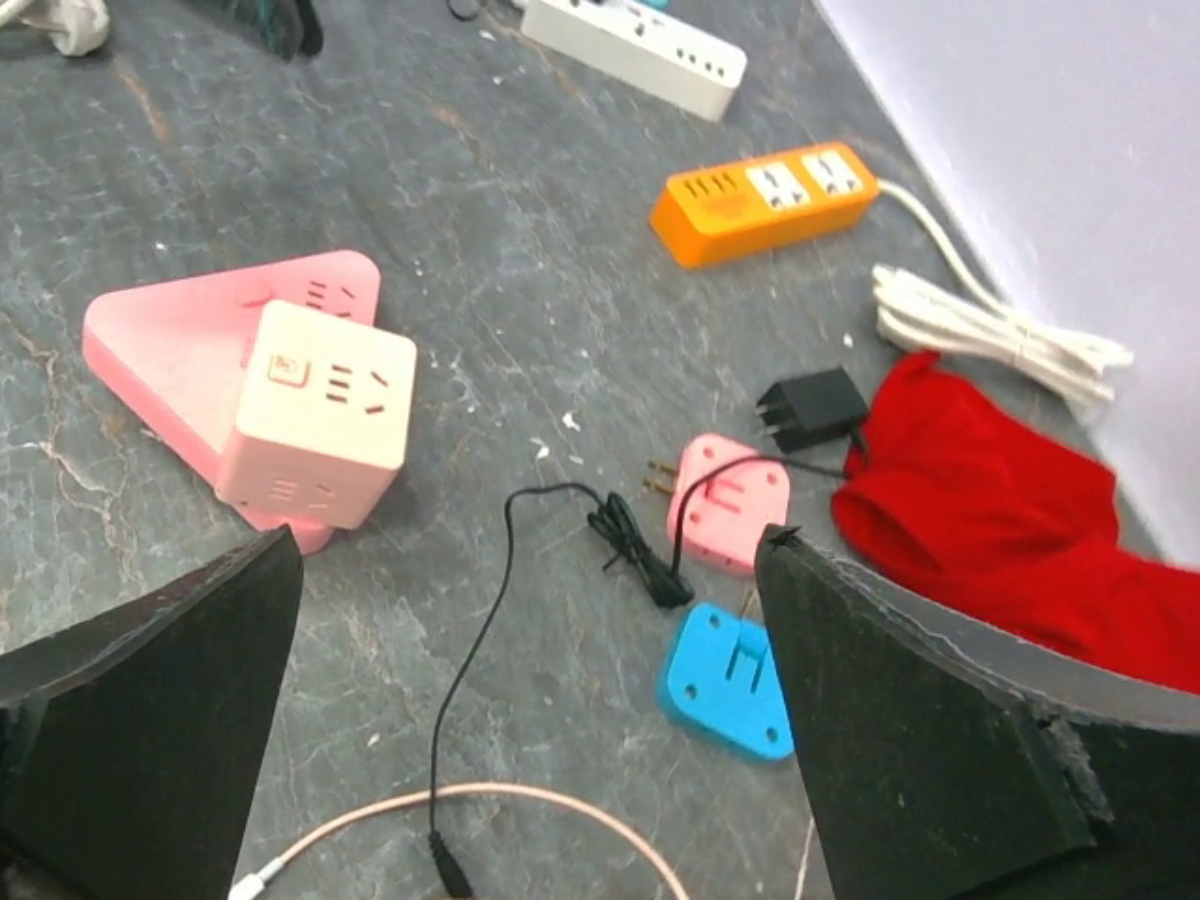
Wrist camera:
Along the image's horizontal, which way should someone push the orange power strip to move it toward the pink socket block @ x=167, y=332, right or left?
left

Packing a shelf left to right in the order shown in the photo, does the pink socket block @ x=167, y=332 go in before or after the orange power strip?
before

If the camera may only move in a straight line, which of the pink socket block @ x=167, y=332 or the orange power strip is the longer trip to bump?
the orange power strip

Does the pink socket block @ x=167, y=332 fall short of being as close to the camera as the orange power strip?
no

Panning which way, right or left, would be sensible if you want the red cloth @ x=974, y=507 centred in the shot?
right

Is the red cloth @ x=974, y=507 closer to the image's right edge than to its left edge?
yes

